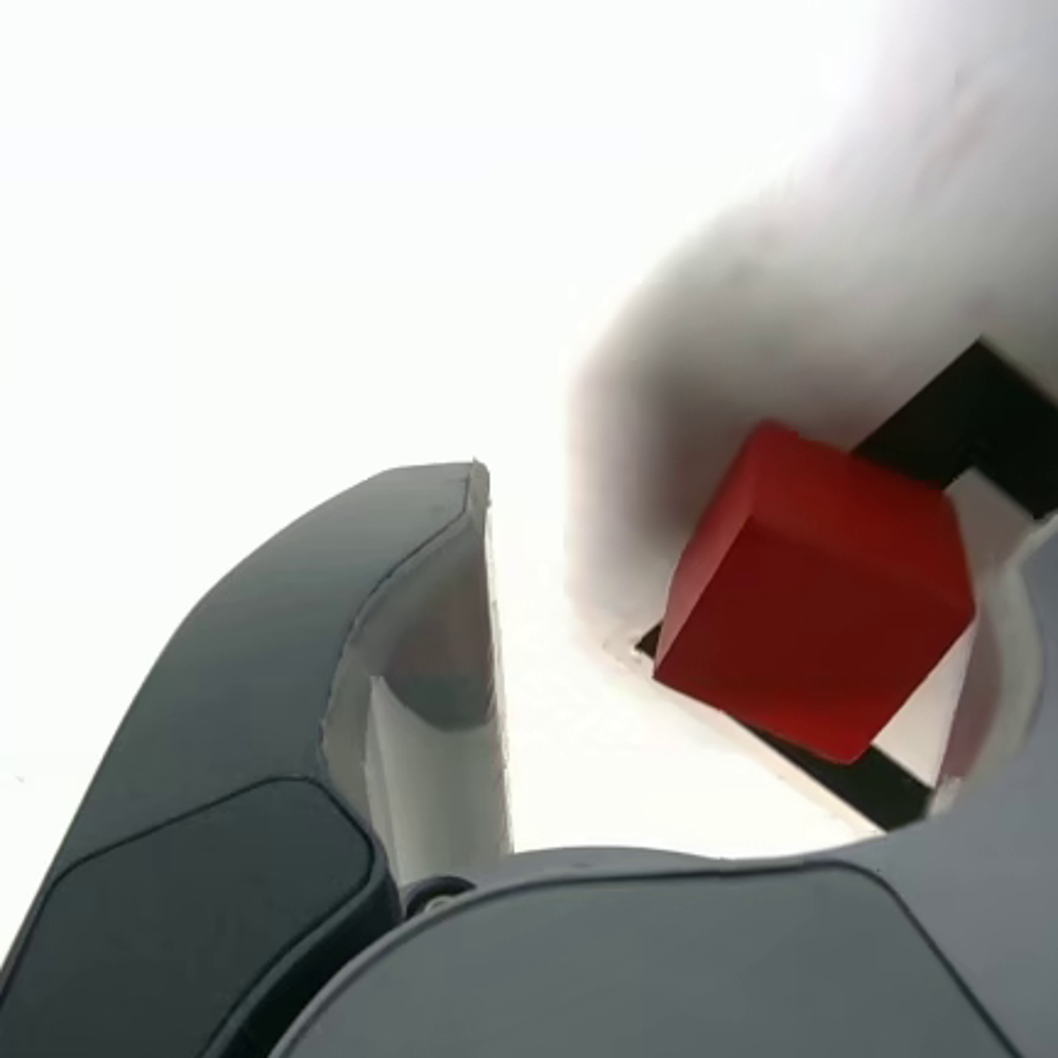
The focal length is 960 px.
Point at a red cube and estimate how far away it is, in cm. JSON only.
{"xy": [819, 589], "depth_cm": 15.7}
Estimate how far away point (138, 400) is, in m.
0.227
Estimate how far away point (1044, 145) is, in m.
0.150
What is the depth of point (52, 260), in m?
0.213
